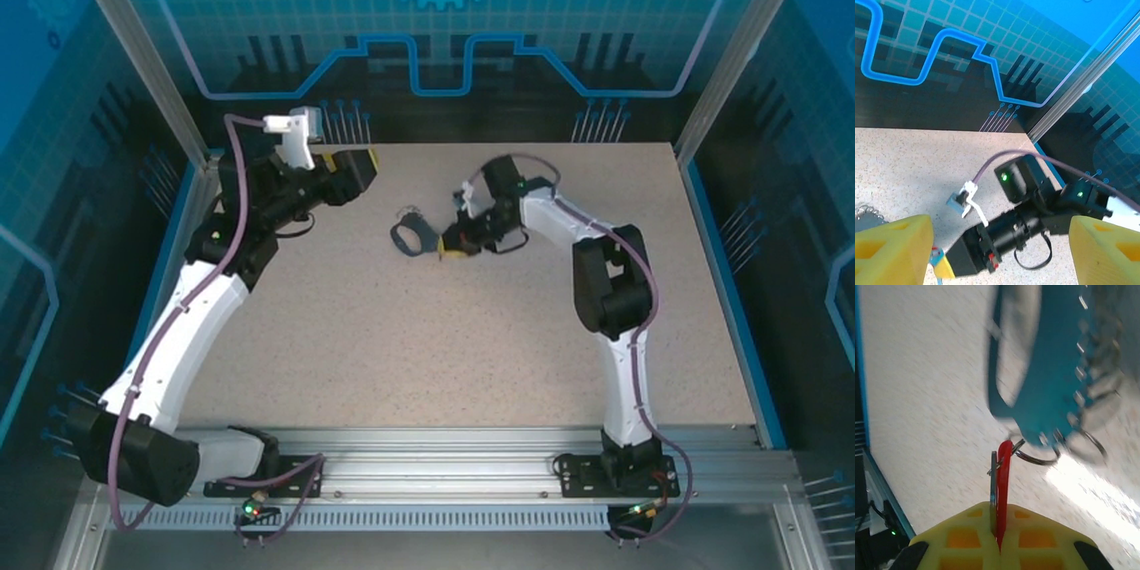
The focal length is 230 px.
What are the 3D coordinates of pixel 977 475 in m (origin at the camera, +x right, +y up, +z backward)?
(-0.020, -0.049, -0.236)

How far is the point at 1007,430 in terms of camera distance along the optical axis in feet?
0.63

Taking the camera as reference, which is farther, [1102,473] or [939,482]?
[939,482]

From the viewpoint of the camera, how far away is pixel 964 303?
0.671 ft

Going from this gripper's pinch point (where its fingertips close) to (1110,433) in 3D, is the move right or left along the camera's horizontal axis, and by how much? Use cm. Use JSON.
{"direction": "right", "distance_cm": 6.1}

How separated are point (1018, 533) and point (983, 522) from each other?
0.01 m

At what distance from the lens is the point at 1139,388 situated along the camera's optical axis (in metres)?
0.11

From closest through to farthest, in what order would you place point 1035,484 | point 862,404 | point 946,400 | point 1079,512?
point 1079,512 < point 1035,484 < point 946,400 < point 862,404

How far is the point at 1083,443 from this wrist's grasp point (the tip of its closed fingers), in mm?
75

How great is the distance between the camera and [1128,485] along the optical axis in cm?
12.5

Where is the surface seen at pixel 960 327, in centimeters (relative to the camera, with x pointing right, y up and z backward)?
(-3.4, 9.2, -21.5)

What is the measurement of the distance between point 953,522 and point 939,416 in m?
0.21

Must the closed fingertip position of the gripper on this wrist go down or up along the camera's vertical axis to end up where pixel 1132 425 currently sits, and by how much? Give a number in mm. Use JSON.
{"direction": "up", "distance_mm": 37}

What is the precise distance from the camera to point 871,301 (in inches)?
15.63

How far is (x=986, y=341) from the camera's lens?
0.19 meters

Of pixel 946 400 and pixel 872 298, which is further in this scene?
pixel 872 298

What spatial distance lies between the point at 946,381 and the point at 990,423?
82mm

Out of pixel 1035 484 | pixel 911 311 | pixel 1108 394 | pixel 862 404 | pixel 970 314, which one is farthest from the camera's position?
pixel 862 404

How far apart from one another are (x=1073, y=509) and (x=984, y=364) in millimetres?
133

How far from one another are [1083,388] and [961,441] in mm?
149

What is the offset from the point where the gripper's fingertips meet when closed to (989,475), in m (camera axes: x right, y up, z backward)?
(-0.009, -0.010, -0.129)

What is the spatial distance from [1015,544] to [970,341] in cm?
18.3

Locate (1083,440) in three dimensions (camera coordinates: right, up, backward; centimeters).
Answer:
(5.2, -0.8, -14.0)

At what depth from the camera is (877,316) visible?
0.39m

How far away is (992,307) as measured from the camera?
179 millimetres

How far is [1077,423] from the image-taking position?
14.1 cm

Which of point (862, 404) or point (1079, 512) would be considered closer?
point (1079, 512)
